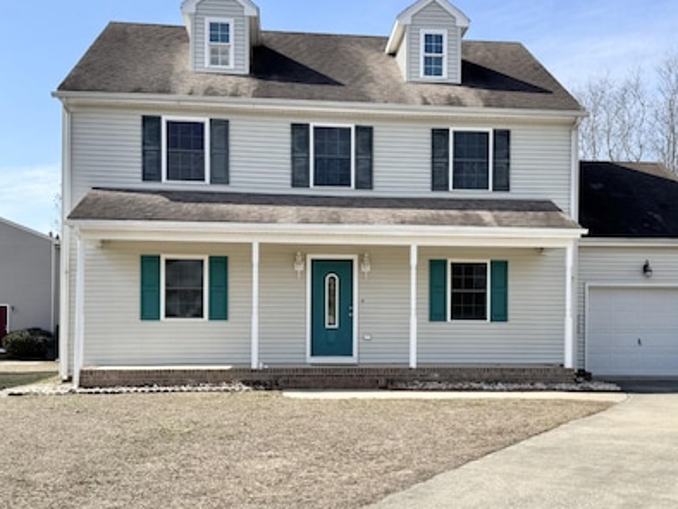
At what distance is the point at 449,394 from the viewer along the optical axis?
44.0ft

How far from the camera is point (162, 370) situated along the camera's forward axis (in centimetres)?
1422

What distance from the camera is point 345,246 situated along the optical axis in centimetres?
1591

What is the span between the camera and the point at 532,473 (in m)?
6.96

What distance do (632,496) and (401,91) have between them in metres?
12.1

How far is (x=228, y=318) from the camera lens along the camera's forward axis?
15.7m

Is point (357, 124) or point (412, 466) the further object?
point (357, 124)

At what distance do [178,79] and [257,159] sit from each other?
2.32m

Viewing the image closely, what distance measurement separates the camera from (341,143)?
16.5m

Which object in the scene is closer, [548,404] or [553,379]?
[548,404]

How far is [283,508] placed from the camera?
18.8 feet

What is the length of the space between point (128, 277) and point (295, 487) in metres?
10.0

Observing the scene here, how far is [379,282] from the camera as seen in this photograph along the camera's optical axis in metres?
16.1

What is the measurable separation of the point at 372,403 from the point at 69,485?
6209 mm

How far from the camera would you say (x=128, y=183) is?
52.3 ft

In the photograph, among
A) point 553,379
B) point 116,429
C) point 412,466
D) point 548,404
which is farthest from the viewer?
point 553,379

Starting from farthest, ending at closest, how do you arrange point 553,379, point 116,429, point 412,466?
point 553,379 > point 116,429 > point 412,466

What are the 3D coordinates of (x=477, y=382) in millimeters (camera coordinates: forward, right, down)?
(14599, 2628, 2428)

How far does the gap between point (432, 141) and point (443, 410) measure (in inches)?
278

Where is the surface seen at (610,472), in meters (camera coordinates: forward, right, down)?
(7.06, 2.53, 2.03)

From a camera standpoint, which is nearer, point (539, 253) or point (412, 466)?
point (412, 466)

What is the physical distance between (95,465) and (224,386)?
22.2 feet

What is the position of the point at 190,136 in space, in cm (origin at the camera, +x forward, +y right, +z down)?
(1616, -299, -236)
